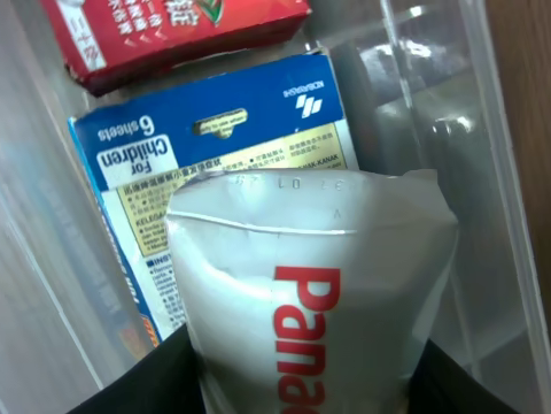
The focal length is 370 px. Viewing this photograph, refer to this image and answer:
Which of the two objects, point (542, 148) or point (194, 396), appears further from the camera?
point (542, 148)

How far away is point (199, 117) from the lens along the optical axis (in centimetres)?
14.3

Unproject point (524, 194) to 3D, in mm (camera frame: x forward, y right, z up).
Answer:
(218, 152, 7)

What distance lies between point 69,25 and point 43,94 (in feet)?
0.163

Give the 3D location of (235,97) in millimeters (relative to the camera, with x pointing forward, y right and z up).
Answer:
(144, -15, 42)

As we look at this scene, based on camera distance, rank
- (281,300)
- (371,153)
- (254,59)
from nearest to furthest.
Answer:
(281,300) → (254,59) → (371,153)

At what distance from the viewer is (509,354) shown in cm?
23.5

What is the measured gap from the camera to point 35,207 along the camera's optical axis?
16.3 centimetres

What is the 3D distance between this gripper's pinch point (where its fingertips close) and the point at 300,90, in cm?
9.8

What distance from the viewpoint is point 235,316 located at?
6.7cm

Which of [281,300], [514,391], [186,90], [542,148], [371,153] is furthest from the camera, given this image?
[514,391]

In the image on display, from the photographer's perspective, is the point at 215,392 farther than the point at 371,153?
No

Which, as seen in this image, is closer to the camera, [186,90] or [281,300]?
[281,300]

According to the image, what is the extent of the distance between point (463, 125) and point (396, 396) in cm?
17.4

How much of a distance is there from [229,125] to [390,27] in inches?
4.09

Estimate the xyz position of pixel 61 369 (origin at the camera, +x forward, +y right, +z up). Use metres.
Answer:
(0.175, -0.097, -0.074)

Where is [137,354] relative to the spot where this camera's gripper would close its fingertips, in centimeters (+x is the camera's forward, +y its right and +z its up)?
(8.6, -7.1, -3.6)

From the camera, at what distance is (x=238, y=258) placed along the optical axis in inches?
2.67

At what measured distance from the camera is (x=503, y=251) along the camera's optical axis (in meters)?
0.221

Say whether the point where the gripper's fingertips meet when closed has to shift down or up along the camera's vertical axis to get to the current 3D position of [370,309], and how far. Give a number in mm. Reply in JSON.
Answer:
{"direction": "up", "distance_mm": 17}

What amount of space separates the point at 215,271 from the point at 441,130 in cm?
17.4

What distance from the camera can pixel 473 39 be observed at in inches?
7.68

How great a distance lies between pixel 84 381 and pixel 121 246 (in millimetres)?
79

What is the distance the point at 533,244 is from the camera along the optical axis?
22.5cm

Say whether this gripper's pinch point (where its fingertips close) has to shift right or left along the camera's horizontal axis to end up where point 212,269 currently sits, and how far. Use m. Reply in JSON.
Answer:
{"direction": "left", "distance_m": 0.017}

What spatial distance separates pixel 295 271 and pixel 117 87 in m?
0.120

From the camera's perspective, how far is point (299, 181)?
0.250ft
